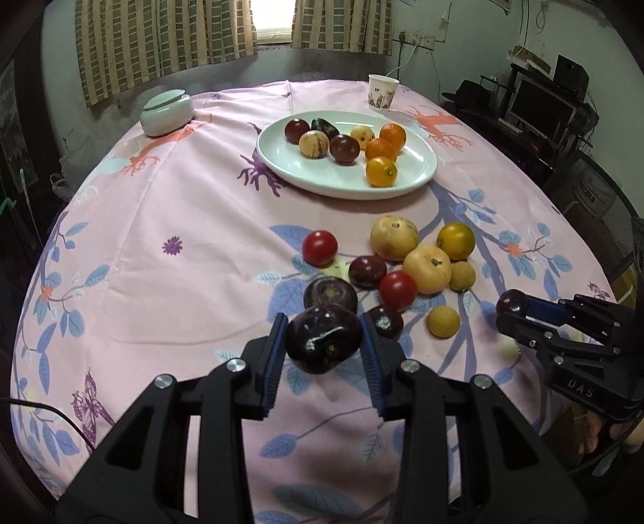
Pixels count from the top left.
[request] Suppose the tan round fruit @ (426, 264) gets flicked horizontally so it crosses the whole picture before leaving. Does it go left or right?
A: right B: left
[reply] B: left
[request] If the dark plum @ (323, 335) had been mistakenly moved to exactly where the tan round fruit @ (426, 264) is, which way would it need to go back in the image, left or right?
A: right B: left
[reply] B: left
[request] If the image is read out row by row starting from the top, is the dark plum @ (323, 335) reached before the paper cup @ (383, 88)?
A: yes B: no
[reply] B: no
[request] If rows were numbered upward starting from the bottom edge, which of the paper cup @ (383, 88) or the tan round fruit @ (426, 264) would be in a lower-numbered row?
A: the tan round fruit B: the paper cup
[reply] A: the tan round fruit
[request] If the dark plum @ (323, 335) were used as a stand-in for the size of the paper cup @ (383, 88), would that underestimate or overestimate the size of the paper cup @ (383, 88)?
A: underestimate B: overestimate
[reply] A: underestimate
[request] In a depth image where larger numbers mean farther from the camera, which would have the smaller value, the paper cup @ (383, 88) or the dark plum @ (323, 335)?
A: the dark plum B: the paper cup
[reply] A: the dark plum
